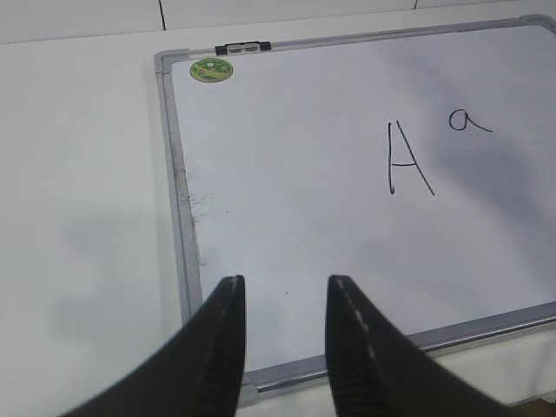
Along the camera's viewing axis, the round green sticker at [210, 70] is 54.6 cm out.
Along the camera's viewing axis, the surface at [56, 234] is 38.2 cm out.
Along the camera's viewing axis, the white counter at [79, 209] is 40.1 cm out.
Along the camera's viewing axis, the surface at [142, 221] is 39.2 cm out.
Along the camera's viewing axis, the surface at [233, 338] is 9.7 cm out.
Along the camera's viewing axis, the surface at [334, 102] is 51.1 cm out.
